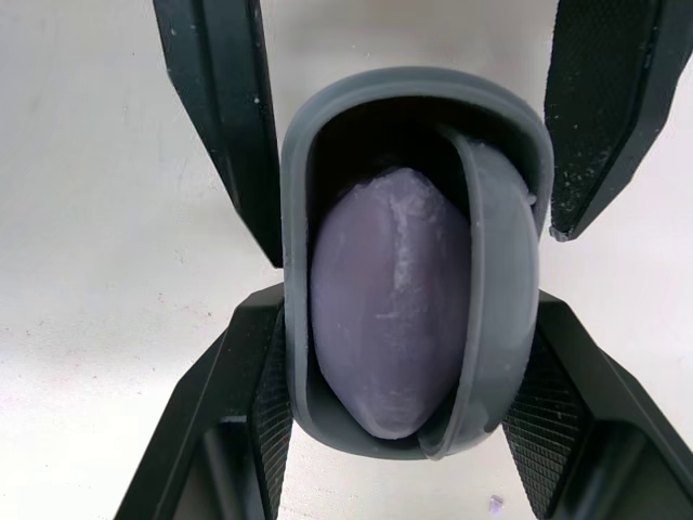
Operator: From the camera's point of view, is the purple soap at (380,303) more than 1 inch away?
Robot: Yep
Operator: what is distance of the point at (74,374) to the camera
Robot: I'd say 5.2 inches.
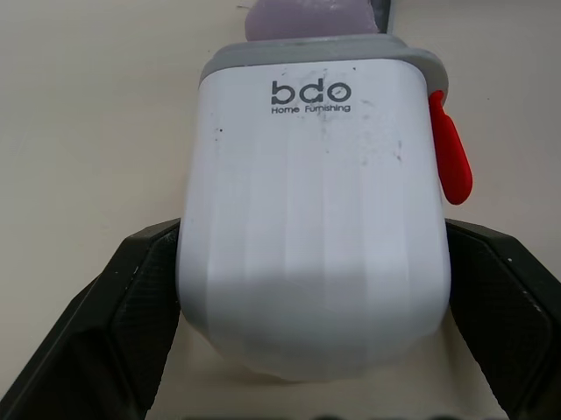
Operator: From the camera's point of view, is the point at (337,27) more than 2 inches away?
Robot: Yep
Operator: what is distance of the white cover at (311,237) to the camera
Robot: I'd say 2.7 inches.
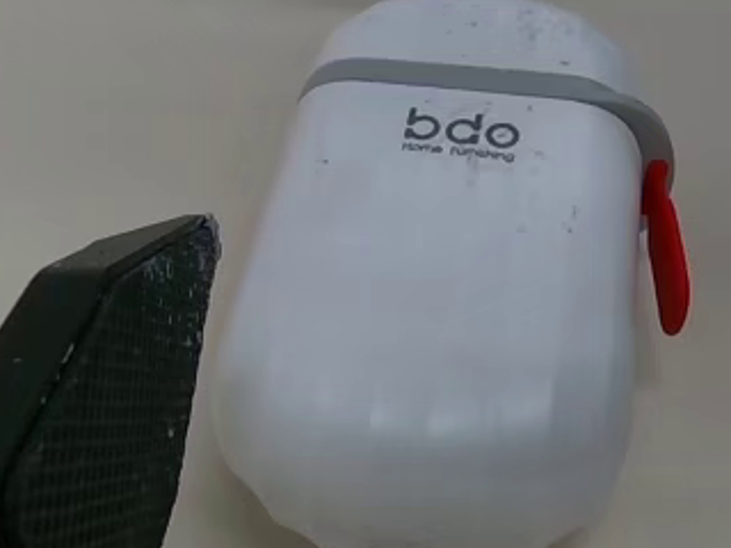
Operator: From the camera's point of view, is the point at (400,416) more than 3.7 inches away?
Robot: Yep
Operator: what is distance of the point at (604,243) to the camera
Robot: I'd say 5.3 inches.
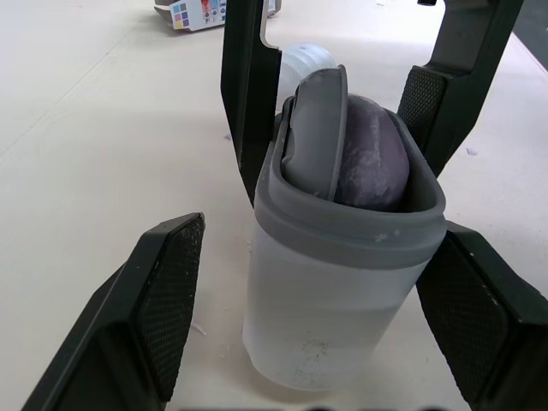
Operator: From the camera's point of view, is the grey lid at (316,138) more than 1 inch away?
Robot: Yep
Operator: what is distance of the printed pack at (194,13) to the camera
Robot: I'd say 12.3 inches.
